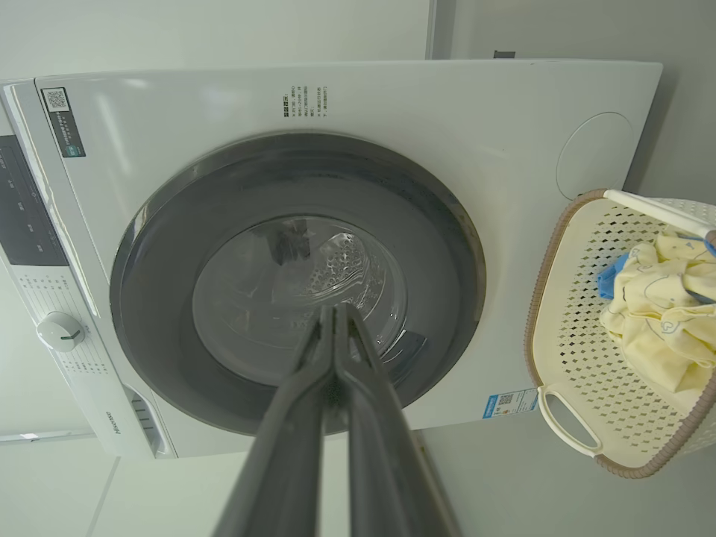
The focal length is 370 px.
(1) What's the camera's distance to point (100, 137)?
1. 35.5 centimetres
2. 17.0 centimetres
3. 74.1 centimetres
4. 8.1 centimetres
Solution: 1.
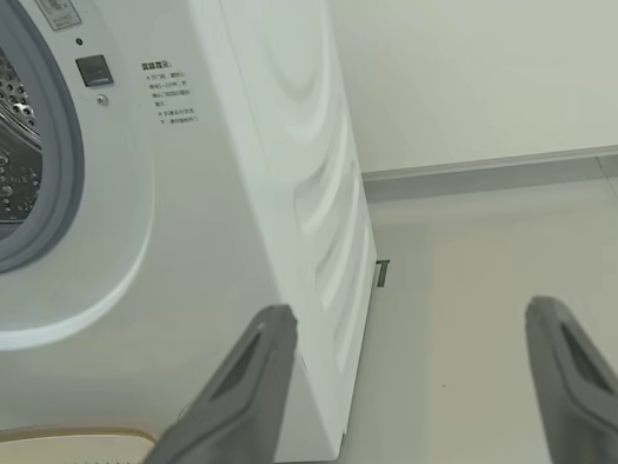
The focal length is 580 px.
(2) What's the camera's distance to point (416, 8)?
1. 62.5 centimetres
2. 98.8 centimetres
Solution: 2.
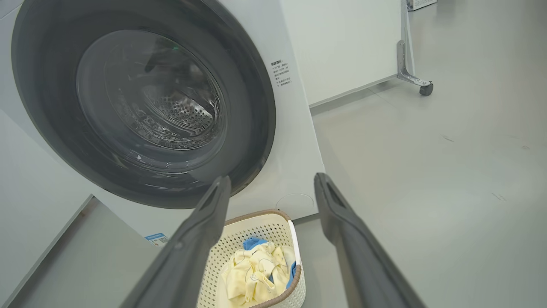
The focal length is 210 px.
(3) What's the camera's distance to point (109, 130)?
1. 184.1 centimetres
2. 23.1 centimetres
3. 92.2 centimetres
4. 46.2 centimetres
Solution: 4.
